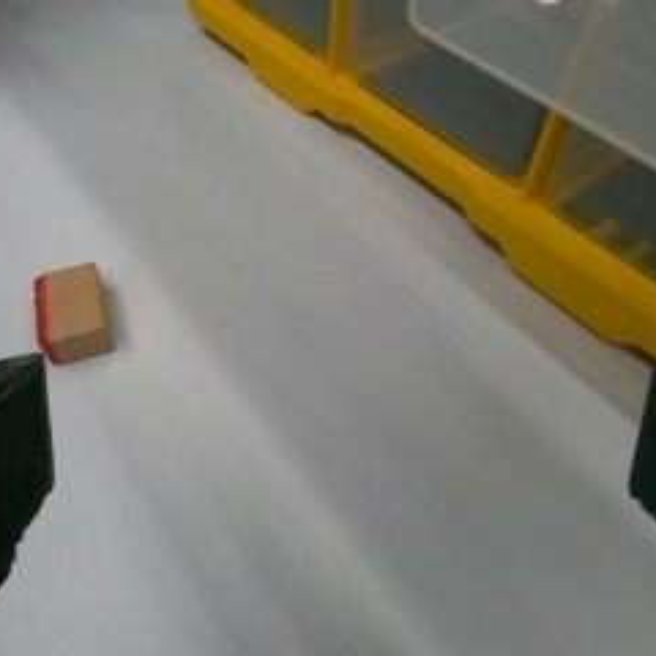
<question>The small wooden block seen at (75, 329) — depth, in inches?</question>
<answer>8.5 inches</answer>
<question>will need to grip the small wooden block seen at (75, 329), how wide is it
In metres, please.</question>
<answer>0.025 metres</answer>
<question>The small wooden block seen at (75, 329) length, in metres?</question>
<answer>0.037 metres</answer>
